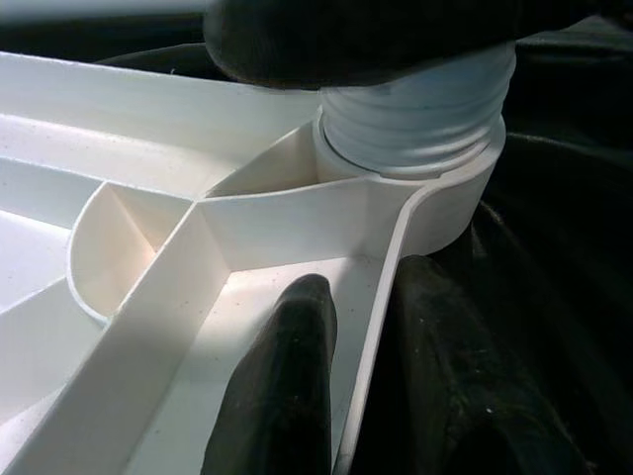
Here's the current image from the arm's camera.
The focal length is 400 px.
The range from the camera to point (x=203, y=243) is 125 mm.
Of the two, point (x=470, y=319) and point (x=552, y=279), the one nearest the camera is point (x=470, y=319).
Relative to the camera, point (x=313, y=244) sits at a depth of 127 mm.
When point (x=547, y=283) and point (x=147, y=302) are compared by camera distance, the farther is point (x=547, y=283).
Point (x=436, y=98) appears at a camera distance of 85 mm.
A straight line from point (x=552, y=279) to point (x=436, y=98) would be 81 mm long.
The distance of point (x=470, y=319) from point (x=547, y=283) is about 78 mm.
